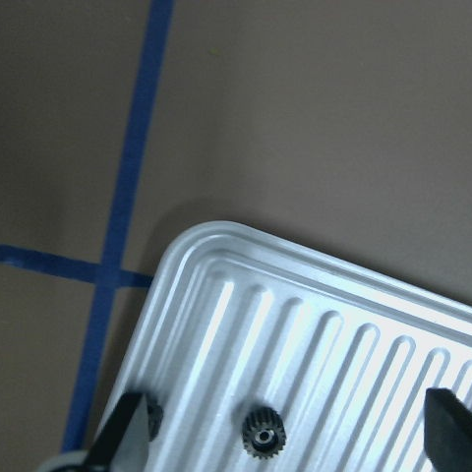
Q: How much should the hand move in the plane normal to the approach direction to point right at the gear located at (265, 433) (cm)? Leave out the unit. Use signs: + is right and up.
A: (-0.4, -4.8)
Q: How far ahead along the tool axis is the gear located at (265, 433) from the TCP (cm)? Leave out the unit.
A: 6.2
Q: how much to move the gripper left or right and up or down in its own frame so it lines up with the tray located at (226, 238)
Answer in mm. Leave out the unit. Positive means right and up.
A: (-22, 50)
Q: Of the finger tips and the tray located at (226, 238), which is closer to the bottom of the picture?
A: the finger tips
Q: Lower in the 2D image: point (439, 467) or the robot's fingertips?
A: point (439, 467)
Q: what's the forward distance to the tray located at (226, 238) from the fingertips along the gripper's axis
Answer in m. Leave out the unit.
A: 0.062
